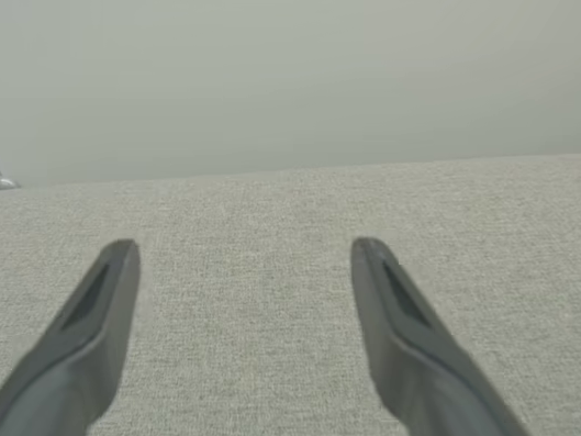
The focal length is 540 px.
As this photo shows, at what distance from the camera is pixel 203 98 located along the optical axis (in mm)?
618

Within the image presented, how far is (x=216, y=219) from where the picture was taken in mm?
348

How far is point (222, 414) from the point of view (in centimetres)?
21.8

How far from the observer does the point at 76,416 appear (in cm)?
7.1

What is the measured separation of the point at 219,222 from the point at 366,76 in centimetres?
34.1

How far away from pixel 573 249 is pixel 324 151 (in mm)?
384

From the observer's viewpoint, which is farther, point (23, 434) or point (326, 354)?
point (326, 354)

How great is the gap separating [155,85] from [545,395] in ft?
1.680

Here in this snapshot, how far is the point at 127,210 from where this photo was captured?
365 millimetres

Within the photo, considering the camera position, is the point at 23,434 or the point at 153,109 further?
the point at 153,109

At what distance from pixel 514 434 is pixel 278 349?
0.183 metres

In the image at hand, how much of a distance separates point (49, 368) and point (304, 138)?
0.595m

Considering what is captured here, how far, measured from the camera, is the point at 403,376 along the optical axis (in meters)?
0.082

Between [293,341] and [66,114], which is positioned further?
[66,114]

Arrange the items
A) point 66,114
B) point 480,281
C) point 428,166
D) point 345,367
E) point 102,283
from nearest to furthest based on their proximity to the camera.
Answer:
point 102,283 → point 345,367 → point 480,281 → point 428,166 → point 66,114

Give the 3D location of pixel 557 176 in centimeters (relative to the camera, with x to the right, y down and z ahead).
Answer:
(18.3, -2.9, 39.5)

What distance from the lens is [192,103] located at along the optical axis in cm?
62.2

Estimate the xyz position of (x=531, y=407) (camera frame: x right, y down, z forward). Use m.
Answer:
(0.094, 0.075, 0.221)

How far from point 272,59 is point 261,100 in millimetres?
49

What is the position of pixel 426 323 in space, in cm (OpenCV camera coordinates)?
(2.1, 1.6, 8.5)

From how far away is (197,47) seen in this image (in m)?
0.585

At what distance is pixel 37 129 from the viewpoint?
0.634m

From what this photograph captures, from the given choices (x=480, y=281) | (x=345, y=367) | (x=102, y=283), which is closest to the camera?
(x=102, y=283)
